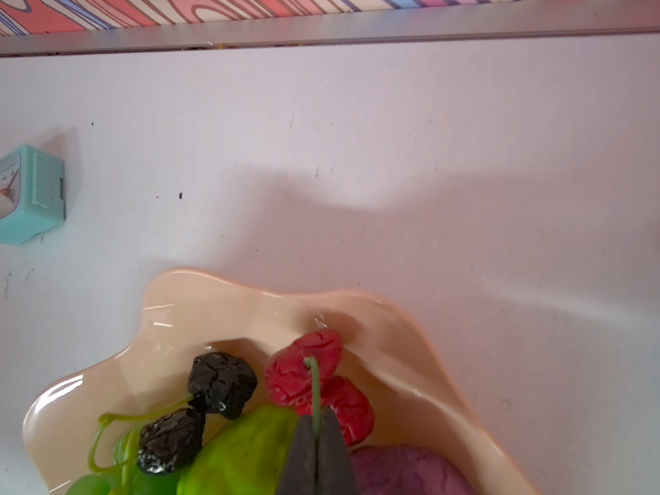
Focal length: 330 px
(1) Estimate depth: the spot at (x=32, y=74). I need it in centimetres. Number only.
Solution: 31.9
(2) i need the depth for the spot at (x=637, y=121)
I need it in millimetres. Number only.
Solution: 162
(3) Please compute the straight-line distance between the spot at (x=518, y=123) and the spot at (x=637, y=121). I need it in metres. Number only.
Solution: 0.049
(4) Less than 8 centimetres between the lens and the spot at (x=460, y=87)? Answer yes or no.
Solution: No
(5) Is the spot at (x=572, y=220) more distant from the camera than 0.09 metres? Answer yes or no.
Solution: Yes
